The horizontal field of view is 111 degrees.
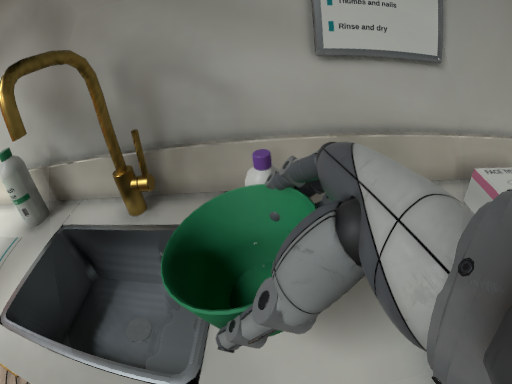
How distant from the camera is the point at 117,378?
0.697 ft

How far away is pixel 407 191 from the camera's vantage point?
0.068 metres

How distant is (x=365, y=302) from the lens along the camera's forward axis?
27.3 centimetres

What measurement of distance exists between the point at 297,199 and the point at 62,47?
51.2 centimetres

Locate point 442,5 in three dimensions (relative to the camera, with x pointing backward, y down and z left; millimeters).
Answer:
(-271, -299, -299)

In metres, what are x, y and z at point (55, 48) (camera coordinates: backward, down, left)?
(-0.352, -0.278, 0.388)

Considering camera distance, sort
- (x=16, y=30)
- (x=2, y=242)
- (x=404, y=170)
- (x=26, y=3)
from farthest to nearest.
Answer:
(x=2, y=242), (x=16, y=30), (x=26, y=3), (x=404, y=170)

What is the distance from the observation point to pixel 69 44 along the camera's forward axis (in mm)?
351

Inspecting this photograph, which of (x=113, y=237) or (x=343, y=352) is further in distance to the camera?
(x=113, y=237)

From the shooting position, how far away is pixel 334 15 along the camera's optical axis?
313 millimetres

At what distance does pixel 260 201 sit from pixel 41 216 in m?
0.566

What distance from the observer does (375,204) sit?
0.073 m

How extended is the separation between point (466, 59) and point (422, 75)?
0.106 m

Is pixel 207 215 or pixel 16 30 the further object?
pixel 16 30

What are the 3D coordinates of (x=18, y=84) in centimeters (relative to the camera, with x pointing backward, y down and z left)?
(-38.7, -24.3, 53.6)

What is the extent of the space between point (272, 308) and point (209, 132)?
1.285 ft

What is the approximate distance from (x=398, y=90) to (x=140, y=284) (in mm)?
635

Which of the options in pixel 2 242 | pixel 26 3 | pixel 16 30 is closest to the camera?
pixel 26 3

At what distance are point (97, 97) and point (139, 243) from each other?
26.5 cm

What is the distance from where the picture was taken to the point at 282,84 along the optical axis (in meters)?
0.394

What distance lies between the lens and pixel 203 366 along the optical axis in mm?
230

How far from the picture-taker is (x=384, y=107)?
0.399 metres

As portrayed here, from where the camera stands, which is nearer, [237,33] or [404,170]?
[404,170]
